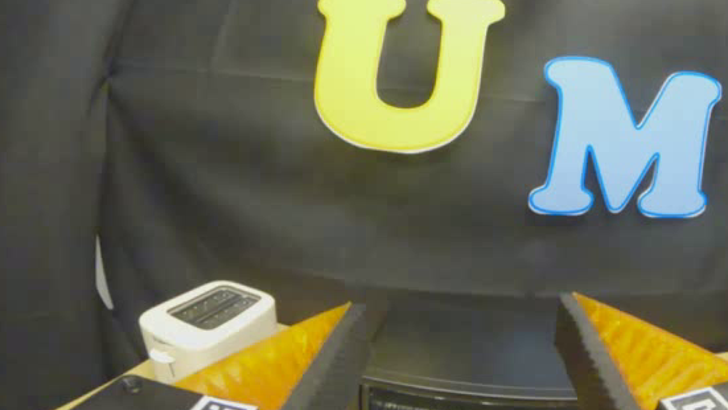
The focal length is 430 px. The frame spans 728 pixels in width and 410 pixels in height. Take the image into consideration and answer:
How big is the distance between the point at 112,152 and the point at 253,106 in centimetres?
38.8

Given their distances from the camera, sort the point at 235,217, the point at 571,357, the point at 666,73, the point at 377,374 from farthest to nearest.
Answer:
the point at 235,217
the point at 666,73
the point at 377,374
the point at 571,357

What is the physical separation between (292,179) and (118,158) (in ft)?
1.453

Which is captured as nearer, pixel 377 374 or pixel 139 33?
pixel 377 374

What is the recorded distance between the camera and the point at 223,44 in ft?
2.574

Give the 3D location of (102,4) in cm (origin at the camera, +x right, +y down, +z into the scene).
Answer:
(-63.0, -45.2, 72.7)

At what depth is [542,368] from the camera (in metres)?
0.457

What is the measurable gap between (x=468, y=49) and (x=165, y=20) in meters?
0.681

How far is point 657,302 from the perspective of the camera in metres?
0.664

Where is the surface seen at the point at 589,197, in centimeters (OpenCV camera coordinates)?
(38.7, -0.2, 65.9)

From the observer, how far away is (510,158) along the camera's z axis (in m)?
0.681

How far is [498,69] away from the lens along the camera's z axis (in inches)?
26.25

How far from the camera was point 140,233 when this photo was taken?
2.891 feet

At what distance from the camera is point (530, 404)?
0.393 m

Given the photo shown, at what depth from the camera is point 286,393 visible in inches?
3.96

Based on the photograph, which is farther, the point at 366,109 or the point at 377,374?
the point at 366,109

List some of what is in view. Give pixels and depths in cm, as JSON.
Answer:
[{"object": "white toaster", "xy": [205, 319], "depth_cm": 57.6}, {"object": "black electric oven", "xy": [464, 386], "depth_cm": 42.7}]

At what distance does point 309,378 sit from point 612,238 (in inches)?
28.13
